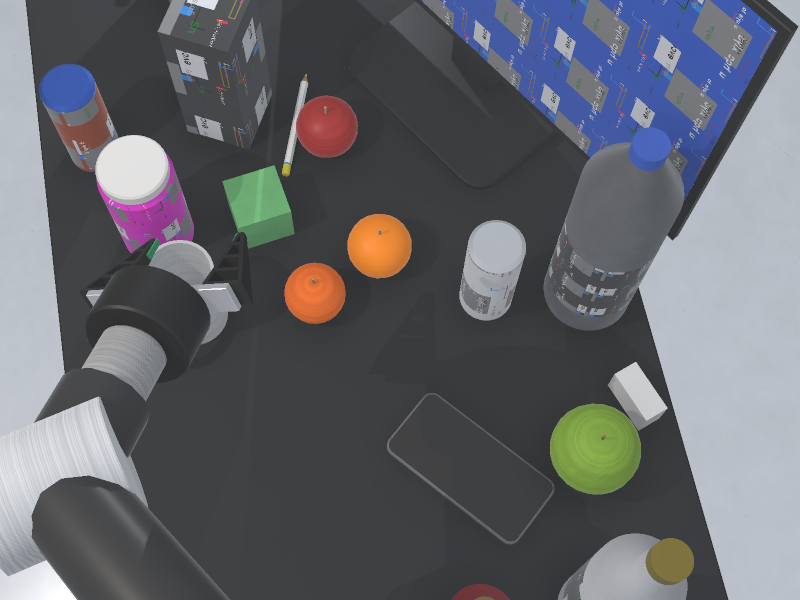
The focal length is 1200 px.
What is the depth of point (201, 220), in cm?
124.2
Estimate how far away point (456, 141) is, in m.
1.269
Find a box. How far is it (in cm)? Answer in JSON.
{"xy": [218, 67], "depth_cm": 112.8}
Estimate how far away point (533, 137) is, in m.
1.272
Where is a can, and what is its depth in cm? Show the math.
Pixel: (77, 113)
Edges: (57, 128), (104, 105)
Size in the image = sqrt((104 - 57)^2 + (128 - 105)^2) = 52 px
Physical size: about 5.1 cm
Depth = focal length * physical size / size in the image = 1200 * 5.1 / 52 = 117.7 cm
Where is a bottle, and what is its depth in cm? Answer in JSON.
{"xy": [633, 571], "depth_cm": 88.1}
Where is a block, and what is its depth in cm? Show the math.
Pixel: (637, 396)
Edges: (620, 371), (653, 420)
Size in the image = sqrt((653 - 620)^2 + (420 - 371)^2) = 59 px
Physical size: about 5.6 cm
Depth = focal length * physical size / size in the image = 1200 * 5.6 / 59 = 113.9 cm
